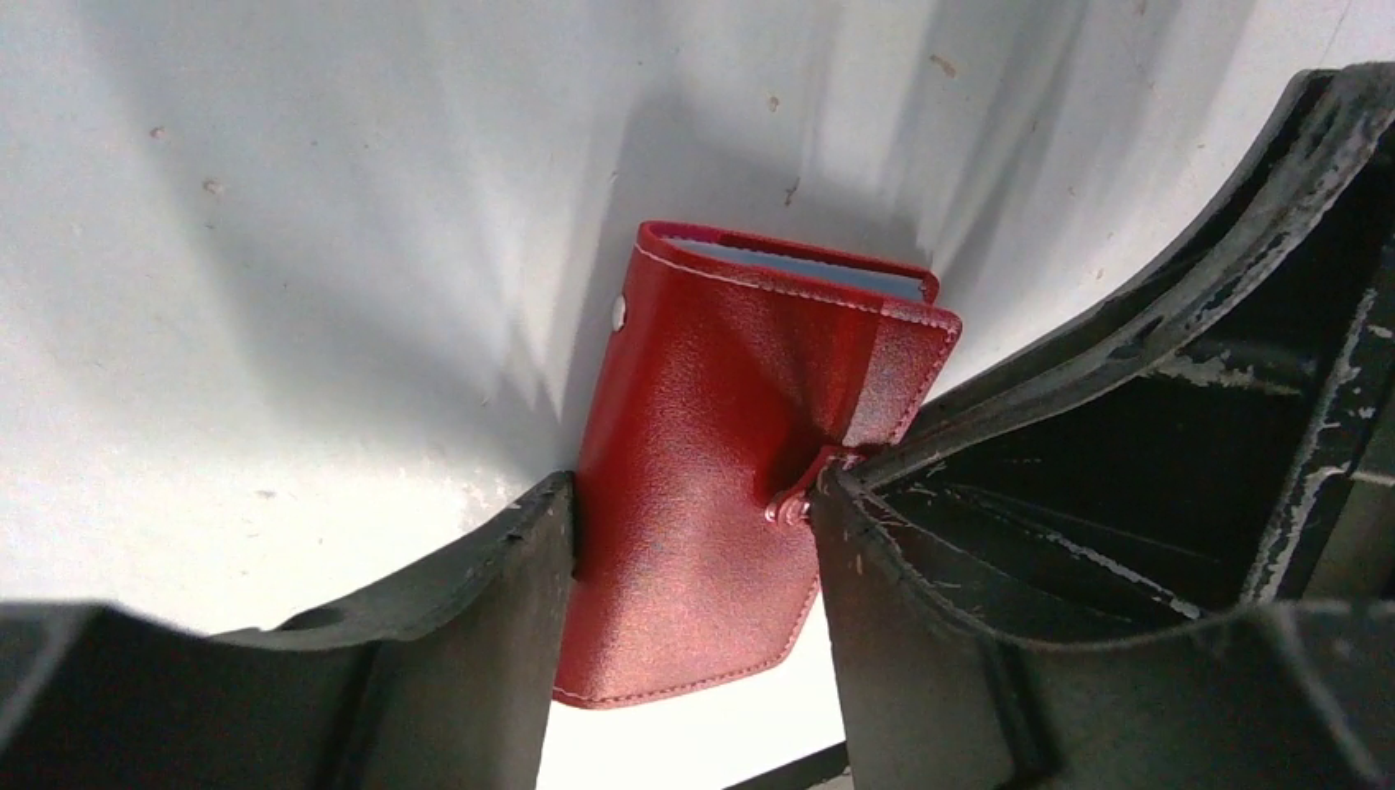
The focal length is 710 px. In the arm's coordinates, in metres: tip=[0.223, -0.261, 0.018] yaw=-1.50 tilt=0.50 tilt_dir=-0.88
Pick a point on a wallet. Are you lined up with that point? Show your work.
Wallet: pixel (782, 341)
Going straight down, the gripper lands at: (695, 486)
Gap right in the image: about 0.016 m
Gap up in the image: about 0.034 m
Image right, in the arm's axes = (cos(yaw), sin(yaw)) = (cos(-1.50), sin(-1.50)) = (0.071, -0.997)
Image up, in the arm's axes = (-sin(yaw), cos(yaw)) = (0.997, 0.071)
Move = gap right * image right + gap up * image up = 0.016 * (0.071, -0.997) + 0.034 * (0.997, 0.071) = (0.035, -0.014) m
Goal = tip + move = (0.223, -0.261) + (0.035, -0.014) = (0.258, -0.275) m
Distance to move = sqrt(0.035^2 + (-0.014)^2) = 0.038 m
Lined up (within 0.02 m)? 0.038 >= 0.02, so no
